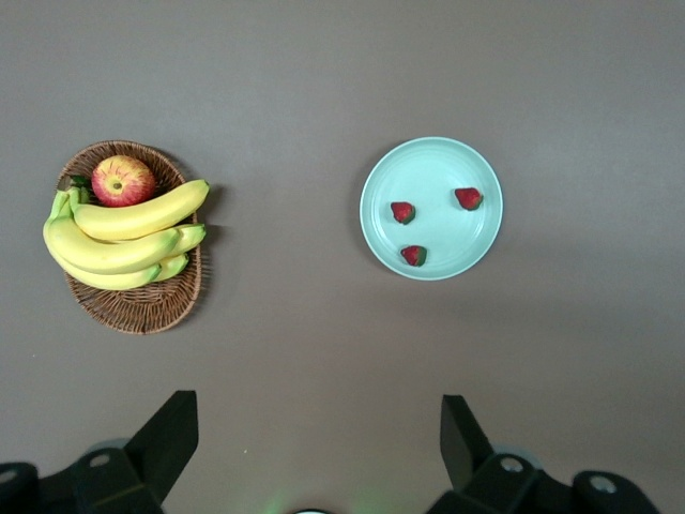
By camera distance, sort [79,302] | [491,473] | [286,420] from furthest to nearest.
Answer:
[286,420] > [79,302] > [491,473]

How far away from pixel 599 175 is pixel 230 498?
2.566 ft

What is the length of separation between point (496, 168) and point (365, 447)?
48.3cm

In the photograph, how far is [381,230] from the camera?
602 mm

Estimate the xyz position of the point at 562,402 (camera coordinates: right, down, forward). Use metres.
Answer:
(0.346, 0.224, 0.658)

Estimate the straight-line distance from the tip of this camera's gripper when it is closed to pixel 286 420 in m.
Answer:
0.56

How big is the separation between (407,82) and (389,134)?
0.07m

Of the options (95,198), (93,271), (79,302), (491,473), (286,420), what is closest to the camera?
(491,473)

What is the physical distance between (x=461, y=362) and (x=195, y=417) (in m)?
0.56

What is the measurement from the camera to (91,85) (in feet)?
1.88

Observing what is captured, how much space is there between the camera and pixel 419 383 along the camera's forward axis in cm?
65.7

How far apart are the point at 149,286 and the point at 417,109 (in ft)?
1.54

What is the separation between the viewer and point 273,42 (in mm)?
560

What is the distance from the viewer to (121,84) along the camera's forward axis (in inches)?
22.57

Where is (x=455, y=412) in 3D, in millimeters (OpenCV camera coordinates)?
(35, 49, 133)

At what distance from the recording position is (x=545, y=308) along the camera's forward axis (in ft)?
2.06

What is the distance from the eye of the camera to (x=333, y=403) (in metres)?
0.67

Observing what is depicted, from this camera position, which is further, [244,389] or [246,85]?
[244,389]

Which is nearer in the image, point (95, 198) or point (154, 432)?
point (154, 432)

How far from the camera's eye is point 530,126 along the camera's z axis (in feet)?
1.89

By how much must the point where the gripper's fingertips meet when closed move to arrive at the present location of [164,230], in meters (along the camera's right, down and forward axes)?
(-0.225, -0.102, 0.371)

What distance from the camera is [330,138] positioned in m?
0.58

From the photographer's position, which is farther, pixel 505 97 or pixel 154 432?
pixel 505 97

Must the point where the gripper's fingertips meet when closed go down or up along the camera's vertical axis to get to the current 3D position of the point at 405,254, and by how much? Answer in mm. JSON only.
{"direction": "up", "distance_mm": 73}

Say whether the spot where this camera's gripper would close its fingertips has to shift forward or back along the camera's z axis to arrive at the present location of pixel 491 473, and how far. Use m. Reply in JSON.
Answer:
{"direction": "back", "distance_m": 0.063}

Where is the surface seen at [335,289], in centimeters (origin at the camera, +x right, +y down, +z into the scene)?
(-1.6, 4.2, 62.9)

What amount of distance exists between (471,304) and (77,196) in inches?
22.51
